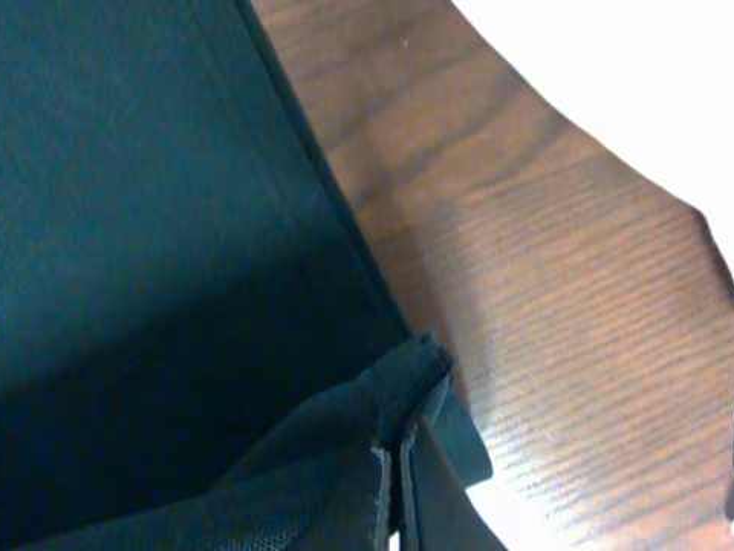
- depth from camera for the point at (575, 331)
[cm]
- 18.6 centimetres
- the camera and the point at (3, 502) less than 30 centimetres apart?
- yes
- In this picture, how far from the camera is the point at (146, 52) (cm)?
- 17.5 centimetres
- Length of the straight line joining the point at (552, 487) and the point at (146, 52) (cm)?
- 22.3 centimetres
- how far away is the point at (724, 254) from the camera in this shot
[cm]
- 16.4 centimetres
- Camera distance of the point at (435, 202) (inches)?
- 7.1 inches
